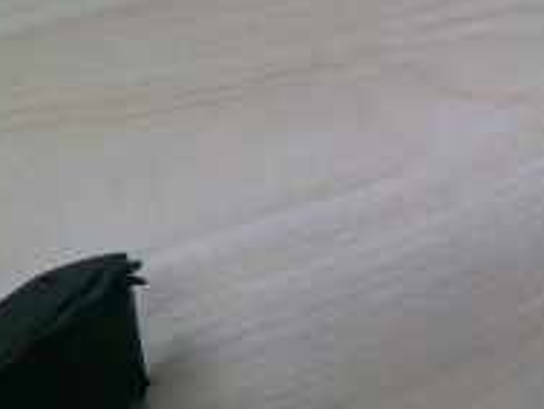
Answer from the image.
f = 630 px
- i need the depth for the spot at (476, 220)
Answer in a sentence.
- Its depth is about 10.5 centimeters.
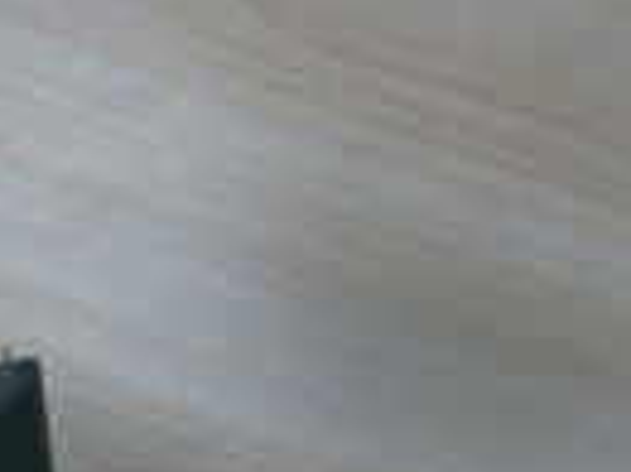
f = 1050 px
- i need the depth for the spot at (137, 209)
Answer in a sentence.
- Its depth is about 12.3 centimeters.
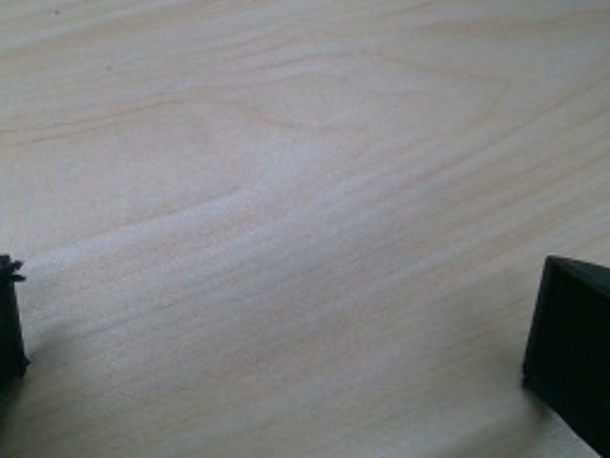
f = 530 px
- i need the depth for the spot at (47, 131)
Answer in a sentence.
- Its depth is about 11.4 centimeters.
